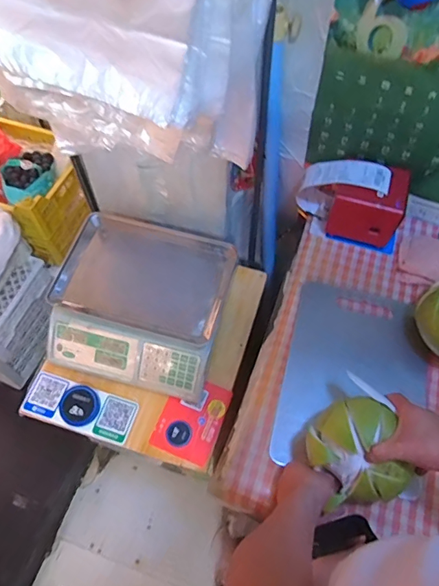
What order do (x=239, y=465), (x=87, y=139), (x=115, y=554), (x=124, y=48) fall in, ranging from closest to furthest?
1. (x=124, y=48)
2. (x=239, y=465)
3. (x=87, y=139)
4. (x=115, y=554)

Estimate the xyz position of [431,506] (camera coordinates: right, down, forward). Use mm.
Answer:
(315, 317, 675)

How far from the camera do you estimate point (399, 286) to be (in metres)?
0.85

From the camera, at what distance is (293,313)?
0.83m

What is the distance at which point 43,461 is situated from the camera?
1.46 m

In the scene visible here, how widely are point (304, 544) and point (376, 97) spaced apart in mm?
683

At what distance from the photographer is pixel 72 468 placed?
4.840 ft

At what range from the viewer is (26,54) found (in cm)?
56.5

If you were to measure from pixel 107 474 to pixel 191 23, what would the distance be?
1.35 meters

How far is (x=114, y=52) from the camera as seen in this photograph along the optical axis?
55.7 centimetres

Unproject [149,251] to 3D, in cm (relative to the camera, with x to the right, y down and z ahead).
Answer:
(-14.5, -8.7, 94.7)

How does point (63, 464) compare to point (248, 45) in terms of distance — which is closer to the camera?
point (248, 45)

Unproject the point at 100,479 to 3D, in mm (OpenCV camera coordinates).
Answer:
(-388, 605, 1477)

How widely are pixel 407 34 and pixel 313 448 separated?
2.036 ft

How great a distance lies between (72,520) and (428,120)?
4.737 feet

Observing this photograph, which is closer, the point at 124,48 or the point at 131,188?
the point at 124,48

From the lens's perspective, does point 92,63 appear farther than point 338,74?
No

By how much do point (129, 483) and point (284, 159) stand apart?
3.702ft

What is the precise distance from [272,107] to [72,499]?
4.234 ft

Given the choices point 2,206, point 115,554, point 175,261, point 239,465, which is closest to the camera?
point 239,465

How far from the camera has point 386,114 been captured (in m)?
0.78

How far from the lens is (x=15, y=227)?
1221 millimetres

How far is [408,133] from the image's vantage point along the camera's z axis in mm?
796
